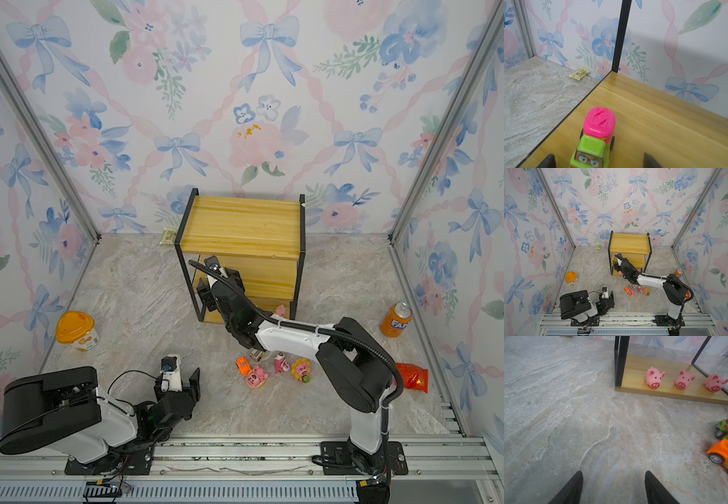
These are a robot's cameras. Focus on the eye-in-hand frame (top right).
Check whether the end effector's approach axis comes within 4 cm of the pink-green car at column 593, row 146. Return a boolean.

True

